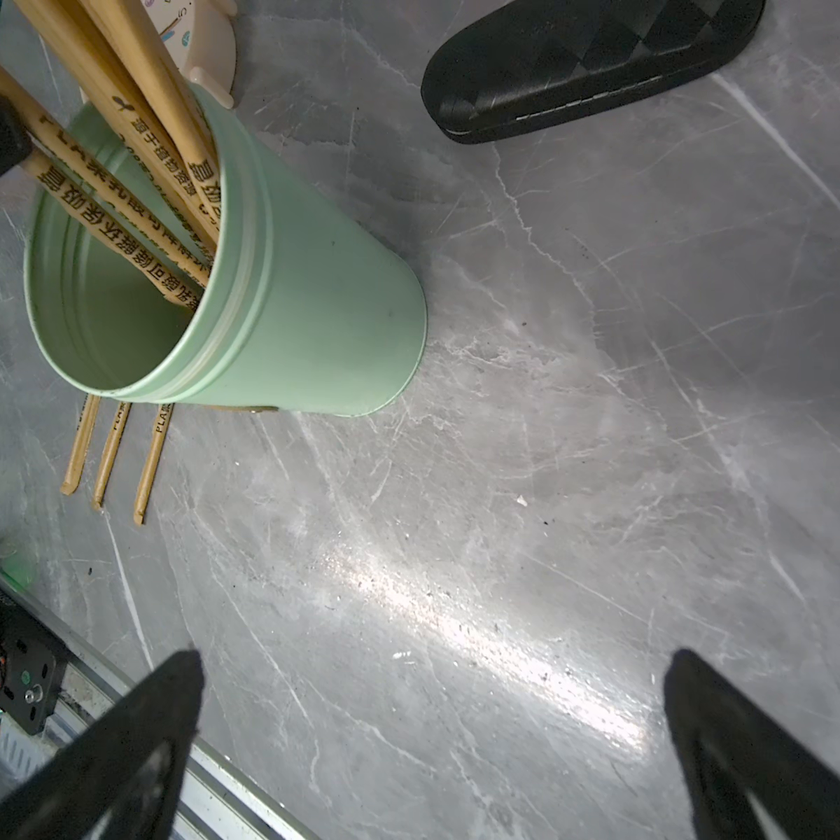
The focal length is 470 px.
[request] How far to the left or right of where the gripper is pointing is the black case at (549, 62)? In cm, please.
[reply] right 6.1 centimetres
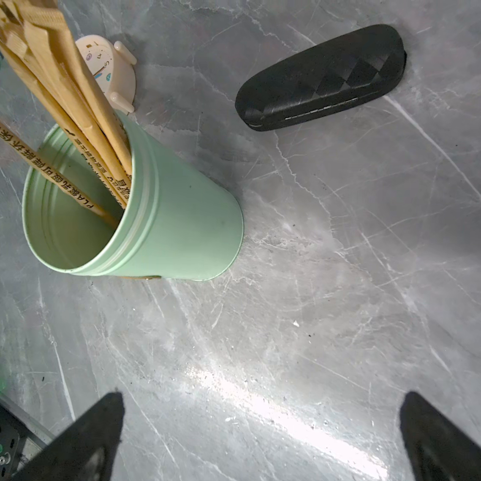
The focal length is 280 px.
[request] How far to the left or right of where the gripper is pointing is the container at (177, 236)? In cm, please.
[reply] left 5.7 centimetres
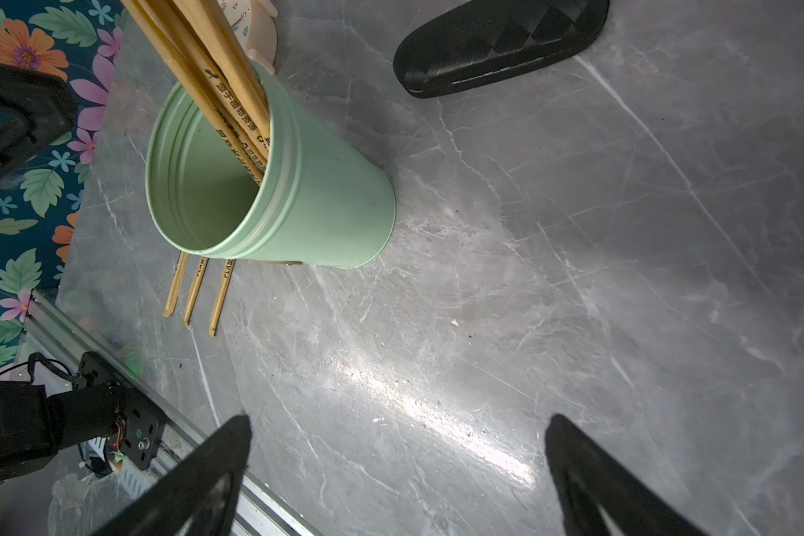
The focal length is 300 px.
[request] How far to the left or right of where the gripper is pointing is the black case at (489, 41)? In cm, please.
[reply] right 7.5 centimetres
